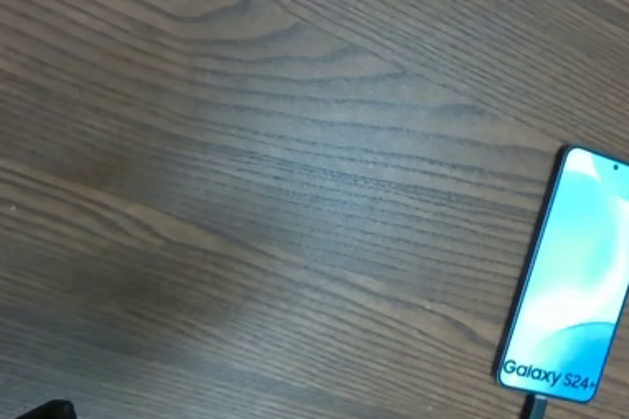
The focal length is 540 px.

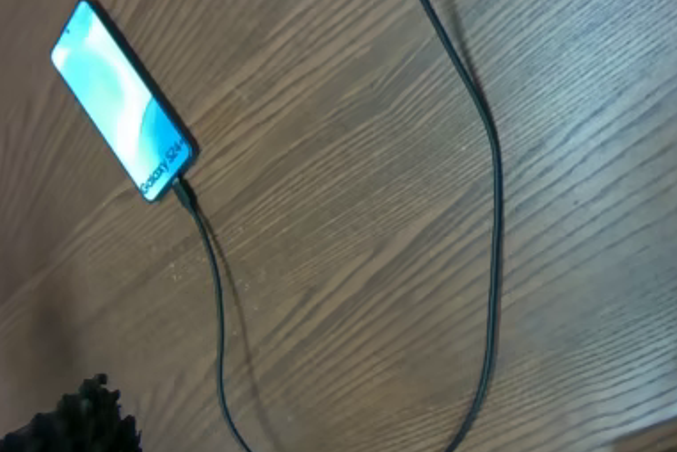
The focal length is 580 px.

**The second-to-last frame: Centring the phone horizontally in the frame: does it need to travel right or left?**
left

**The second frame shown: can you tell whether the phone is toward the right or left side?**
left

